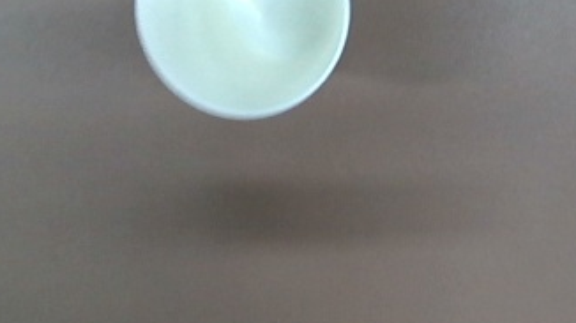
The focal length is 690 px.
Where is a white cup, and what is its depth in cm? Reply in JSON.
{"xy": [244, 7], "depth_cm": 32.0}
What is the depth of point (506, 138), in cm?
32.2
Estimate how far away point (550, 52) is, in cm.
31.2
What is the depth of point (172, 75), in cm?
25.1
